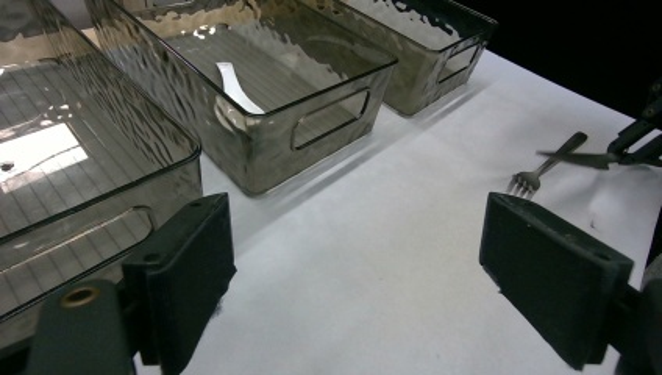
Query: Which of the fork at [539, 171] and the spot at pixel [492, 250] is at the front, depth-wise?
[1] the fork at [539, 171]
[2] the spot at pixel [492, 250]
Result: [2] the spot at pixel [492, 250]
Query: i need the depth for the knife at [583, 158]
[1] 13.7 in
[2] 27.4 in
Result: [1] 13.7 in
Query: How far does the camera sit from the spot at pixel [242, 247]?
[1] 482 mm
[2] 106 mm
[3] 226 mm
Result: [3] 226 mm
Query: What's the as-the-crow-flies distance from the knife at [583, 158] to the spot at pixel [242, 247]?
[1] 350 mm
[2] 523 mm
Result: [1] 350 mm
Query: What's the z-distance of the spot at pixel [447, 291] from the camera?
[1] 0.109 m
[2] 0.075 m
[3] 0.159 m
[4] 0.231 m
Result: [4] 0.231 m
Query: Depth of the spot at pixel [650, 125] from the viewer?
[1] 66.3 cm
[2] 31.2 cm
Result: [2] 31.2 cm
